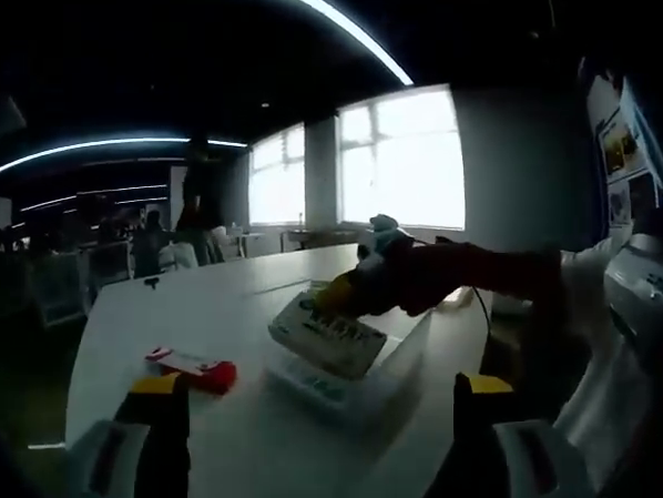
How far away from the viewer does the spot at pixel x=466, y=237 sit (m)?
2.19
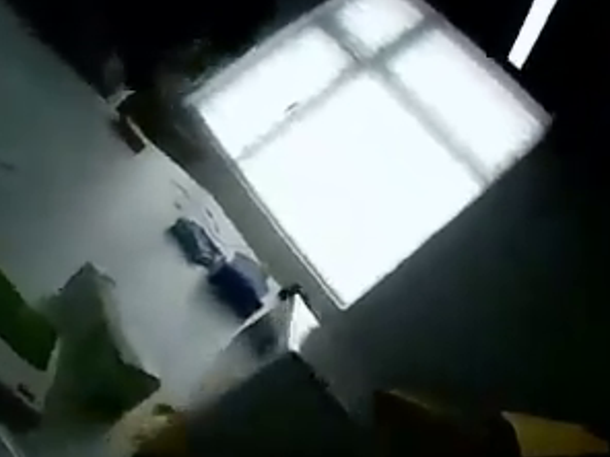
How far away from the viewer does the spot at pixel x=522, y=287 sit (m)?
2.15
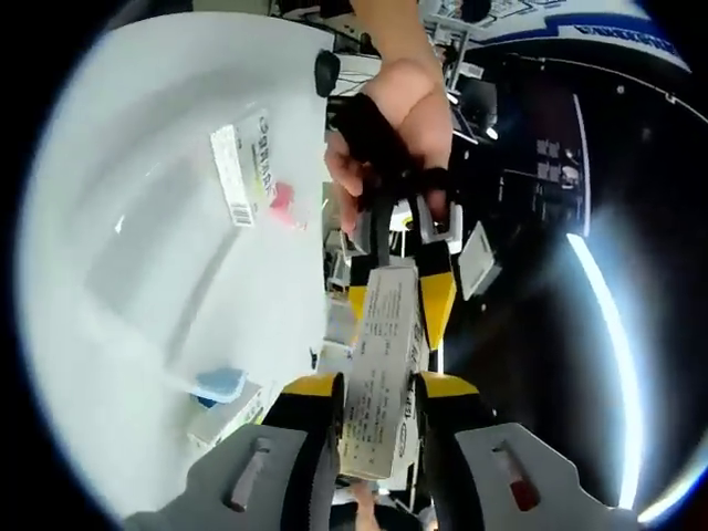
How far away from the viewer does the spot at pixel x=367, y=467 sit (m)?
0.08
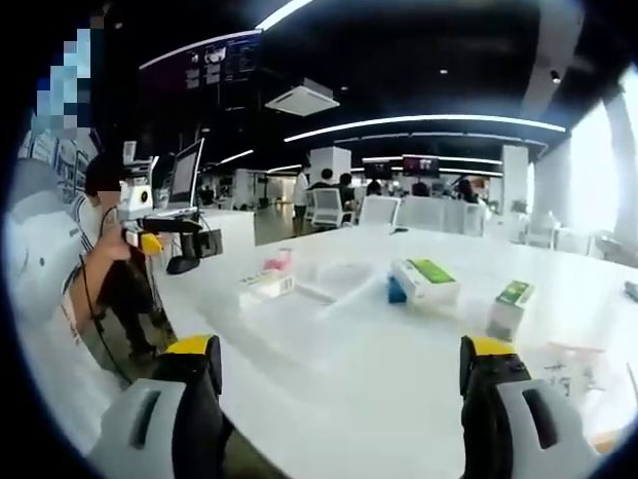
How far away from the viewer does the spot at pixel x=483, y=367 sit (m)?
0.06
